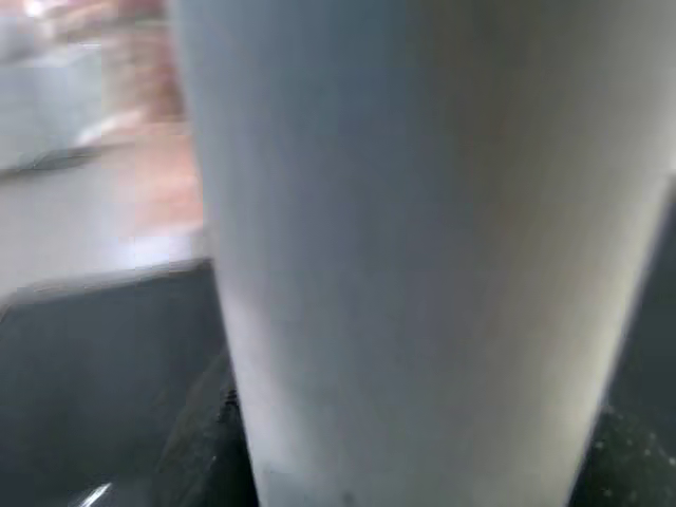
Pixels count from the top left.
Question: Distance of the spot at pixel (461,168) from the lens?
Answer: The spot at pixel (461,168) sits about 0.042 meters away.

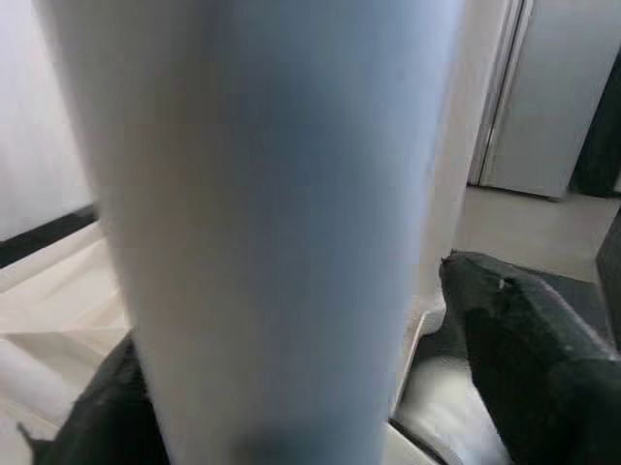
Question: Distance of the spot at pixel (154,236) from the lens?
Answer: The spot at pixel (154,236) sits about 0.051 meters away.

